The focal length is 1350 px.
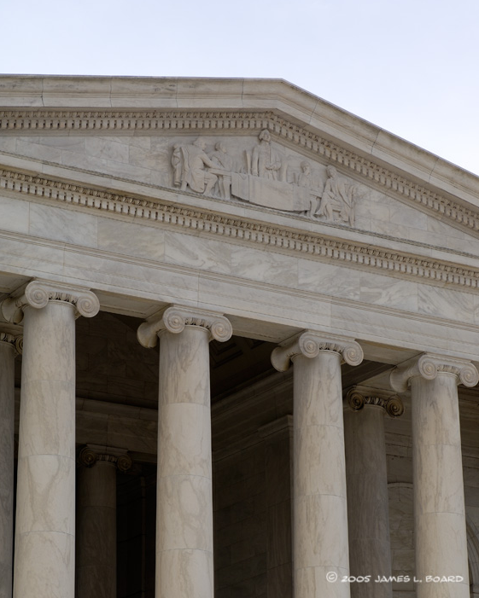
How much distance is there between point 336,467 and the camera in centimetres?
4265

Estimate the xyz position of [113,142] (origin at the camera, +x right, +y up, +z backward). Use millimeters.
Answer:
(-3937, 4894, -42033)

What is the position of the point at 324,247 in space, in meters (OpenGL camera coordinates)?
(2.79, 1.69, -44.53)

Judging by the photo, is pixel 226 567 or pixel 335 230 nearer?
pixel 335 230

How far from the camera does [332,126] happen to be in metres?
45.5

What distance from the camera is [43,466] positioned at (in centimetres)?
3769

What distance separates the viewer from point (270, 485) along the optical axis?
2103 inches

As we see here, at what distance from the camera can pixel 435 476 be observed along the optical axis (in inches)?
1753

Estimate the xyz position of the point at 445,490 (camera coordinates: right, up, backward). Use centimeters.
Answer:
(676, -631, -4434)

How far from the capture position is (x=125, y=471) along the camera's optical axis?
2136 inches

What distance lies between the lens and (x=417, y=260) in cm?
4625

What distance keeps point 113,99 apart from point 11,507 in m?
13.1

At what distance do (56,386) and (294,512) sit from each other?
918 cm

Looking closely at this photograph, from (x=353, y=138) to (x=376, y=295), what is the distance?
17.7ft

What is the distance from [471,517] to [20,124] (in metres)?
28.2

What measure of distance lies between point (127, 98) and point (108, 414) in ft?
56.0

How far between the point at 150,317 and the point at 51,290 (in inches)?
156

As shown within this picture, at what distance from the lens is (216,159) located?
43564 mm

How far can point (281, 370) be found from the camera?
44.3m

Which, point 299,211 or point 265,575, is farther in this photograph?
point 265,575

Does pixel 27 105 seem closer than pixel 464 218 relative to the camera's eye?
Yes
